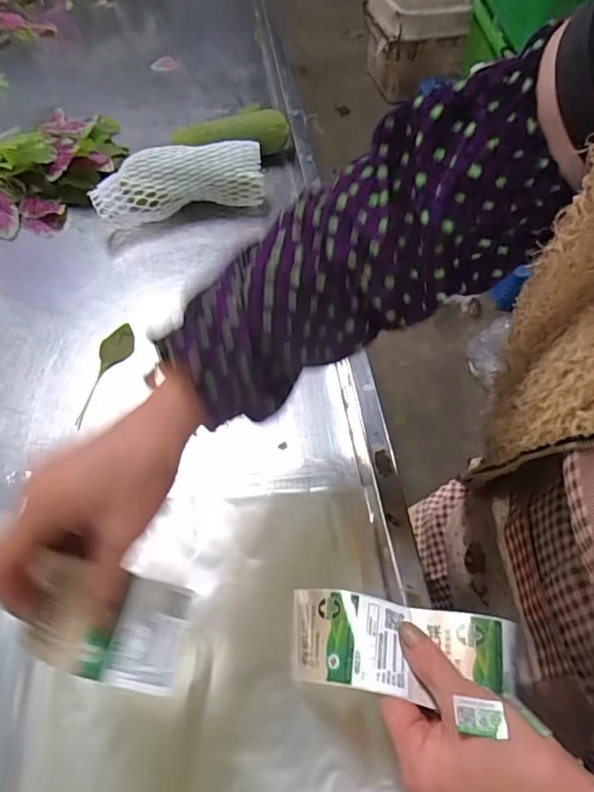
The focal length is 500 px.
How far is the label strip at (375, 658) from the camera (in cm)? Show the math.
Opposite edges: (292, 631), (515, 672)
Real size ≈ 14.9 cm
Size in the image = sqrt((515 - 292)^2 + (672 - 631)^2) = 227 px
Distance from the camera = focal length * real size / size in the image = 500 * 14.9 / 227 = 32.8 cm
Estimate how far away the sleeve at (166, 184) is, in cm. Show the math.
Opposite edges: (88, 197), (261, 168)
Real size ≈ 23.0 cm
Size in the image = sqrt((261 - 88)^2 + (197 - 168)^2) = 175 px
Distance from the camera = focal length * real size / size in the image = 500 * 23.0 / 175 = 65.7 cm
